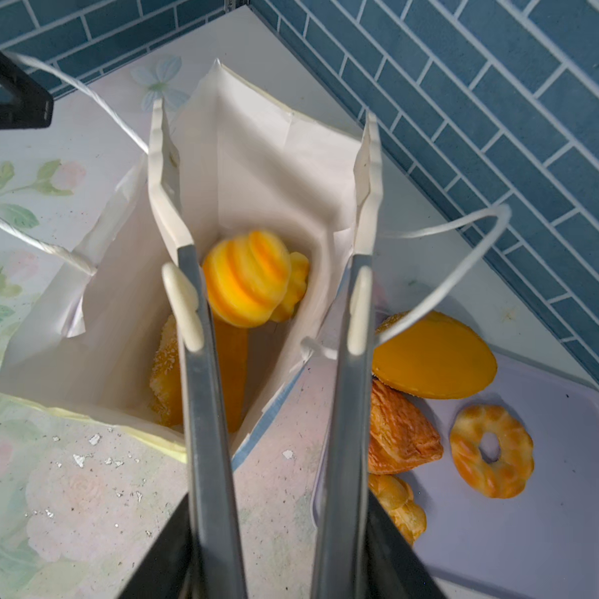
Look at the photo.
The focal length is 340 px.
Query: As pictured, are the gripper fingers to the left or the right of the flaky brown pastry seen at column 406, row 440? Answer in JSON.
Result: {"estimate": "left"}
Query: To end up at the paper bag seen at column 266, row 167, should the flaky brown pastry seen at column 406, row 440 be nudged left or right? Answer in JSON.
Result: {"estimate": "left"}
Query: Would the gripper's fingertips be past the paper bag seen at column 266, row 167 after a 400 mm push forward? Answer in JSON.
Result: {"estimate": true}
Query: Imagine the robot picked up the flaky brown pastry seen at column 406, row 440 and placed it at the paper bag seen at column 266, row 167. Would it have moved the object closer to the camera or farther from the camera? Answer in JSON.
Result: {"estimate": "closer"}
